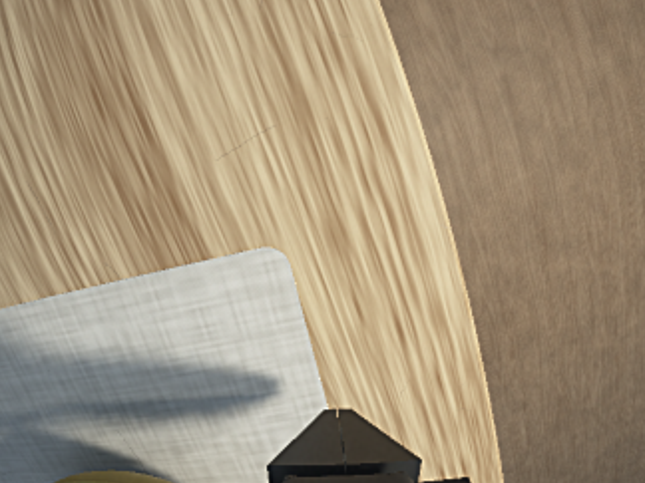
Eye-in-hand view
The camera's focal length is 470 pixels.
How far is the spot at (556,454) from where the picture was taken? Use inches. Roughly 43.3 in.
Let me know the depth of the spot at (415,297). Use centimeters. Roughly 19.4 cm.
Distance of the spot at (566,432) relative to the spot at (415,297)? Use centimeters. Roughly 118.2 cm.
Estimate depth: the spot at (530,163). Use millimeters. Roughly 847 mm.
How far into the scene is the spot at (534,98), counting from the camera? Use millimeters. Roughly 807 mm.
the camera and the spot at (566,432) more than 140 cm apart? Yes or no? No.
